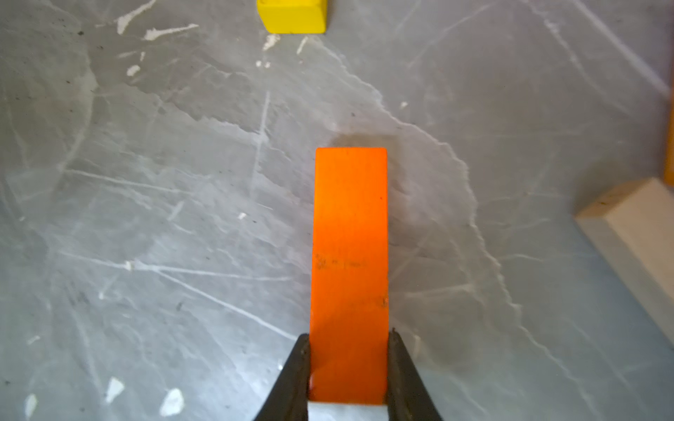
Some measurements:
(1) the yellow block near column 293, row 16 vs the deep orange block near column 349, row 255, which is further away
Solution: the yellow block
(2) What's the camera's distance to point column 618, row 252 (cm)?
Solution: 9.5 centimeters
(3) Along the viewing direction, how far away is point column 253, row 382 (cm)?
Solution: 10.8 centimeters
